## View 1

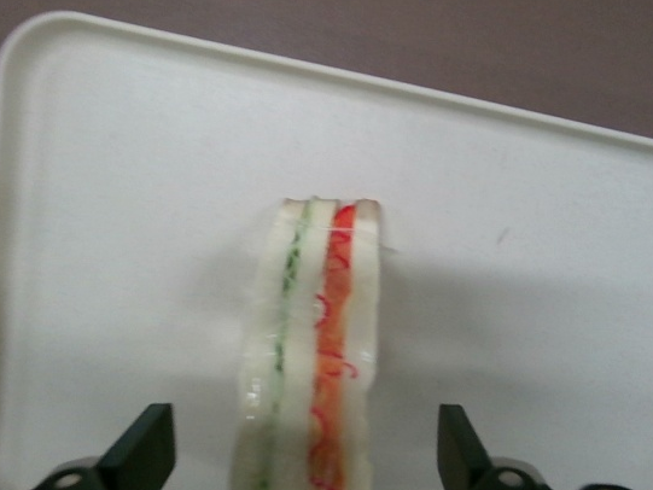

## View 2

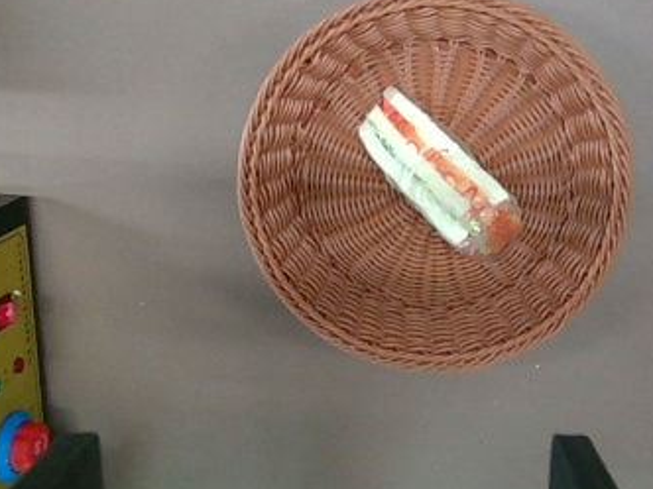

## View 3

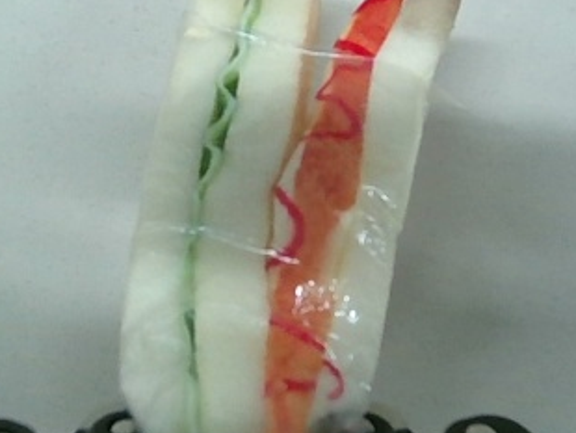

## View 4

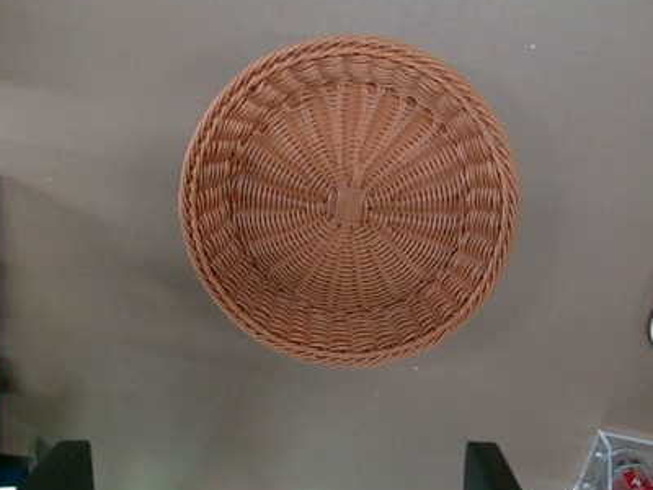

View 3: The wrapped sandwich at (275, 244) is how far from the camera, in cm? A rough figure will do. 12 centimetres
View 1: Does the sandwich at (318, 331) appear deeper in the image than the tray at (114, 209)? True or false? false
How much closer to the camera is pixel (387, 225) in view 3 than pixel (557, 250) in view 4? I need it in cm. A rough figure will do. 48 centimetres
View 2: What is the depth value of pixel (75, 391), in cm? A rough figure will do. 72 centimetres
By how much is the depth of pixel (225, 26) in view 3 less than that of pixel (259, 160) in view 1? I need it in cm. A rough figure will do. 10 centimetres
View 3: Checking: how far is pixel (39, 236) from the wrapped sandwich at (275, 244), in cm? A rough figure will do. 13 centimetres
